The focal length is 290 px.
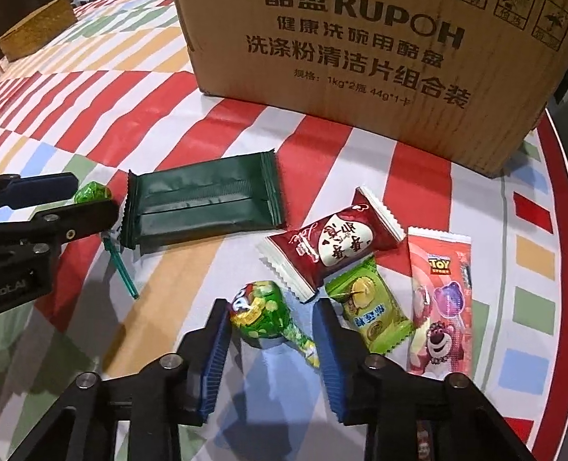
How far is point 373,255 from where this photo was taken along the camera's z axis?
0.456 ft

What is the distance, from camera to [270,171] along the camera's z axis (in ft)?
0.521

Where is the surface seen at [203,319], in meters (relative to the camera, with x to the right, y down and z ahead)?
(-0.037, 0.042, 0.128)

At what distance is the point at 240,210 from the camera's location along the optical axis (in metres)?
0.147

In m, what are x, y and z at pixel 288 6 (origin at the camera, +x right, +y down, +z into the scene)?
(0.004, -0.115, 0.118)

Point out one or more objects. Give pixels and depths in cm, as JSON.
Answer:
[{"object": "box", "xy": [362, 21], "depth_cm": 11.1}, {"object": "dark green packet", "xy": [204, 201], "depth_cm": 14.9}, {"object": "multicoloured lollipop", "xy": [263, 314], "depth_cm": 10.9}, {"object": "green lollipop", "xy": [92, 192], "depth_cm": 13.9}, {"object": "pink Toy Story packet", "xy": [440, 300], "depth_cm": 11.6}, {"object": "red candy packet", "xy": [334, 246], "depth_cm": 12.4}]

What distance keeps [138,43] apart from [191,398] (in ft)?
1.271

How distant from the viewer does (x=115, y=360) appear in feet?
0.384

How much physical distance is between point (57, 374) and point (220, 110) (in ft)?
0.669

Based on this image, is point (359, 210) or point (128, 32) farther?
point (128, 32)

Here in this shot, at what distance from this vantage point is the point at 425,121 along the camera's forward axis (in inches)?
5.88

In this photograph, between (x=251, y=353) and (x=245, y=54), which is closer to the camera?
(x=251, y=353)

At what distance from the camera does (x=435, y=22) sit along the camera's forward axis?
0.310 feet

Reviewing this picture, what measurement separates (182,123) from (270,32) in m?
0.092

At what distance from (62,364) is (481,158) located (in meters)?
0.278

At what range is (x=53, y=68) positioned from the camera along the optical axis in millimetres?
294

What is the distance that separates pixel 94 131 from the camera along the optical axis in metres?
0.197

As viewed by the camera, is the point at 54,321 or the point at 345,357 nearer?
the point at 345,357
